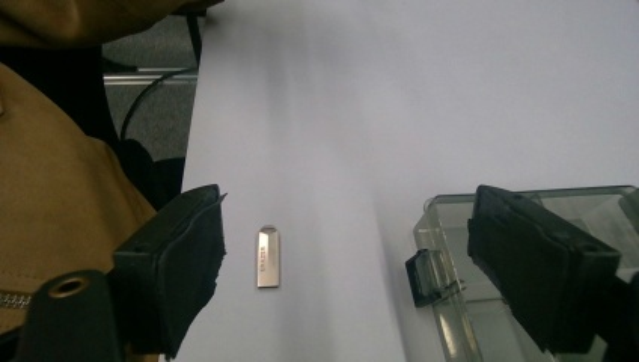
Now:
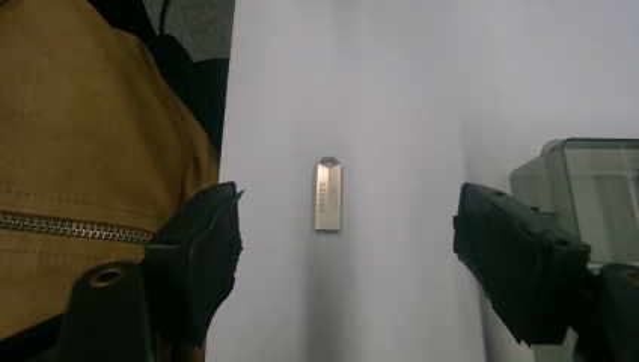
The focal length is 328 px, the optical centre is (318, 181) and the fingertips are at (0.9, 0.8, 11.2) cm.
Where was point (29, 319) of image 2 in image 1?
out of view
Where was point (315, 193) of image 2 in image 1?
[257, 256]
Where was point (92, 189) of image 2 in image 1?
[51, 265]
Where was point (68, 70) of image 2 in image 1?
[44, 166]
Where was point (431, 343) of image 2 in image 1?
out of view
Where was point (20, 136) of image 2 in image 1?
out of view
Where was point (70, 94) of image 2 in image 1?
[42, 185]
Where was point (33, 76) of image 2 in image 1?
[12, 172]
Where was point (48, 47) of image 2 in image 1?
[29, 150]
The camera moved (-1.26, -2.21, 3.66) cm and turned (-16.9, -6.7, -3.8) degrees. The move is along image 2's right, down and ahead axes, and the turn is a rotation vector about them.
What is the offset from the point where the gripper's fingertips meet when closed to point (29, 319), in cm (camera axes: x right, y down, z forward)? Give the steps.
In image 1: out of view, so can't triangulate
Depth by eye: about 12.7 cm
Right of the camera = (x - centre x) * depth / focal length = (29 - 318) * 12.7 / 328 = -11.2 cm
Down from the camera = (y - centre y) * depth / focal length = (319 - 181) * 12.7 / 328 = 5.3 cm
Offset = (right, down, depth) - fingertips = (-11.2, 5.3, 12.7) - (0.9, 0.8, 11.2) = (-12.1, 4.5, 1.5) cm
Between the fingers? no
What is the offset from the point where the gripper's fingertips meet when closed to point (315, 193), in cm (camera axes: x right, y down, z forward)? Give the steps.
In image 1: (257, 256)
Lens distortion: small
Corrected for the turn = (257, 256) rotated by (16.9, 6.7, 3.8) degrees = (296, 155)
Parallax in y = 155 - 193 = -38 px
Pixels from centre = 155 - 181 = -26 px
Depth = (focal length * move down - pixels from centre * move ahead) / parallax = (328 * (-2.21) - (-26) * 3.66) / (-38) = (-724.88 - (-95.16)) / (-38) = -629.72 / (-38) = 16.6 cm
Right of the camera = (x - centre x) * depth / focal length = (315 - 318) * 16.6 / 328 = -0.2 cm
Down from the camera = (y - centre y) * depth / focal length = (193 - 181) * 16.6 / 328 = 0.6 cm
Offset = (right, down, depth) - fingertips = (-0.2, 0.6, 16.6) - (0.9, 0.8, 11.2) = (-1.1, -0.2, 5.4) cm
Between the fingers? no
